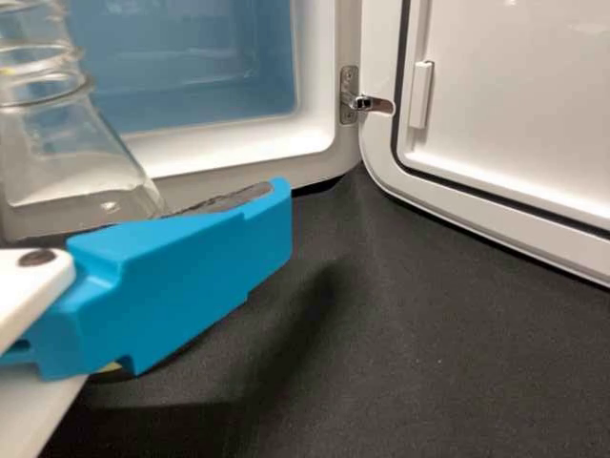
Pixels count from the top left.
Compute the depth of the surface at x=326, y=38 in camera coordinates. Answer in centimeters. 26
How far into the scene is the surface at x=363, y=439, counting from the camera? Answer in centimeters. 15
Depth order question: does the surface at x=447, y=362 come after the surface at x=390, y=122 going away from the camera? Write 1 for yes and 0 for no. 0
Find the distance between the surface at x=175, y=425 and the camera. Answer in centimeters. 15
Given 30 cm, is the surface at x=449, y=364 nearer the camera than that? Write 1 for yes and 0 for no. 1
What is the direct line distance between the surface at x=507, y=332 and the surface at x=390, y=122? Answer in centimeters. 14
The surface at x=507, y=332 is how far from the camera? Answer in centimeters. 18
